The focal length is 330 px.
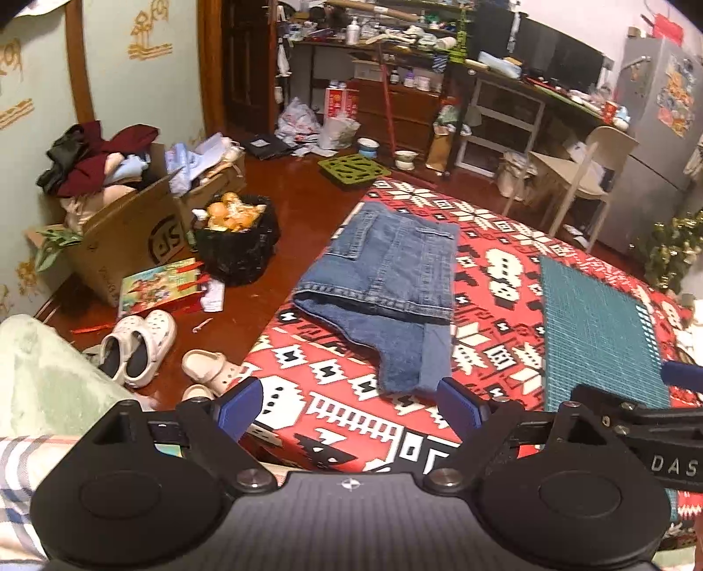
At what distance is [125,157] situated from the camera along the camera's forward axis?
33.36 inches

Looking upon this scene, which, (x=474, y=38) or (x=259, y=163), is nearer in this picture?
(x=474, y=38)

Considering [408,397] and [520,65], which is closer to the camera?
[408,397]

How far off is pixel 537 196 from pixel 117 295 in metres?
2.188

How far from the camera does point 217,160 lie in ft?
4.071

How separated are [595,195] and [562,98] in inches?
23.35

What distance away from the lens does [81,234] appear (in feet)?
2.468

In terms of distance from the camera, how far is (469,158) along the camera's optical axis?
1.951 m

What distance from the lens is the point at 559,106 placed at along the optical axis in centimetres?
138.0

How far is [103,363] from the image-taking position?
0.750 meters

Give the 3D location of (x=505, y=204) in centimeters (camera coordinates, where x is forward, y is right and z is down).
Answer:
(171.9, 91.4, -60.2)

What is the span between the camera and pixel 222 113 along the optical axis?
1.529 metres

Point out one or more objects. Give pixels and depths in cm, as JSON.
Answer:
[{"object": "black bag", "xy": [239, 245], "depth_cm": 92.3}, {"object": "red patterned cloth", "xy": [351, 421], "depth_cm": 31.5}, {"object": "green cutting mat", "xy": [597, 329], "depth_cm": 43.7}]

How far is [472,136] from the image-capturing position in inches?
71.86

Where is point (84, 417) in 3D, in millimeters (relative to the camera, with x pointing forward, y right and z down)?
(291, -338, 141)

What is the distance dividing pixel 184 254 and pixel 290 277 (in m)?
0.474

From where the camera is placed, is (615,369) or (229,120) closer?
(615,369)

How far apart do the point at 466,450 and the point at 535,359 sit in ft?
1.285
